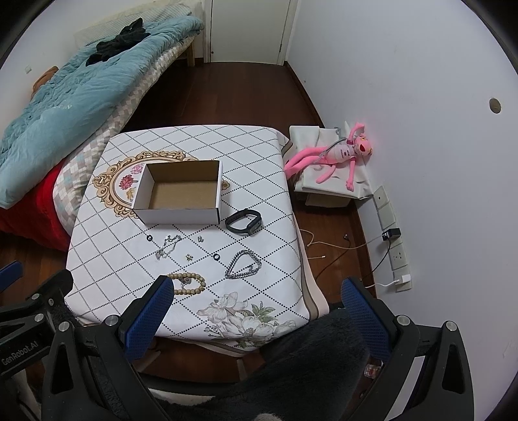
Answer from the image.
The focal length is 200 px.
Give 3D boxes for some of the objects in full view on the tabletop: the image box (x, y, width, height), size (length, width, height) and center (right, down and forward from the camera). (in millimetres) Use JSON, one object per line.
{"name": "black smart watch", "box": [225, 209, 37, 26], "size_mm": [72, 55, 31], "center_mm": [-34, 22, 418]}
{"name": "white cardboard box", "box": [132, 160, 91, 65], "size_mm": [190, 137, 69], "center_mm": [-176, -40, 410]}

